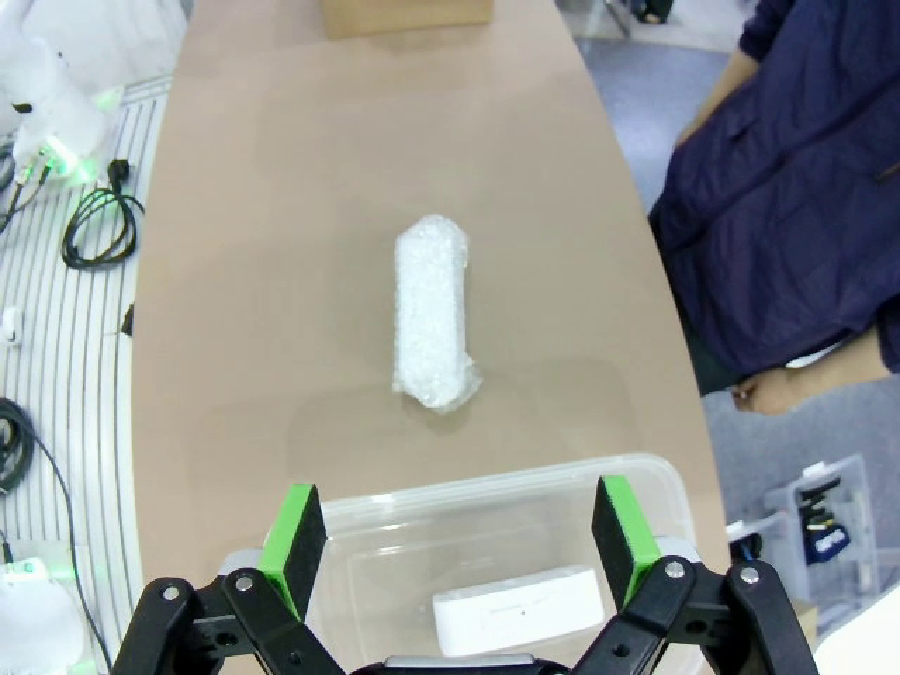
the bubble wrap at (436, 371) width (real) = 5.8cm
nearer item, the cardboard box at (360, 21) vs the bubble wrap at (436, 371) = the bubble wrap
